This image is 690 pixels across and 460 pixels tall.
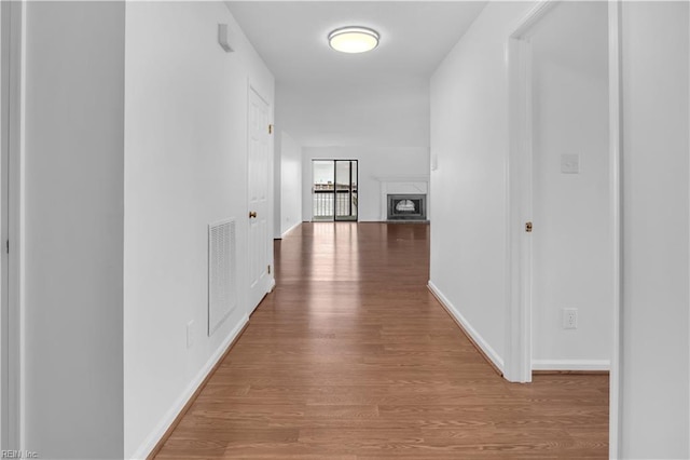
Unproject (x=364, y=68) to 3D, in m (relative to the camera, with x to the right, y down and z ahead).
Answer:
(0.20, -1.61, 4.13)

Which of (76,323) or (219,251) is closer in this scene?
(76,323)

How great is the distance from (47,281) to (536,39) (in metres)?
2.69

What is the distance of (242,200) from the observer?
3191mm

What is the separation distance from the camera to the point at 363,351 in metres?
2.81

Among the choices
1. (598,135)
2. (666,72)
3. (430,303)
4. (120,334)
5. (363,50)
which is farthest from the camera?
(430,303)

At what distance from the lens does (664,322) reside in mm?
1195

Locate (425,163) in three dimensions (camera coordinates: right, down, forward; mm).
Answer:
(2629, -2171, 13547)

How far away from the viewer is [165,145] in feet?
5.91

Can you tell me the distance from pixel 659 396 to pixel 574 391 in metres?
1.15

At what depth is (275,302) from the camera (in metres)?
4.03

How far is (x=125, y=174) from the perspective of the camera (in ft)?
4.80

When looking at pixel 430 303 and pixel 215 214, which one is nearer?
pixel 215 214

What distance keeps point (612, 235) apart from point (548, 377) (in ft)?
4.57

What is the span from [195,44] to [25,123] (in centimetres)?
104

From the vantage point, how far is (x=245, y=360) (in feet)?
8.74

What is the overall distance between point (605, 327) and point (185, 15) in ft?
9.50

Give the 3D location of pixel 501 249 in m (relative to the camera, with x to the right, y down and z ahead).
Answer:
(0.95, 0.12, 2.50)

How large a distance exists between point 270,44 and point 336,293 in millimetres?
2484

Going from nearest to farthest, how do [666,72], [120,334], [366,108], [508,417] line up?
[666,72] → [120,334] → [508,417] → [366,108]

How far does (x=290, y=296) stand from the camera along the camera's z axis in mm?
4285

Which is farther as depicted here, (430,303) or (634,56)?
(430,303)

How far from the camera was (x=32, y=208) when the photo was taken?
1424 mm
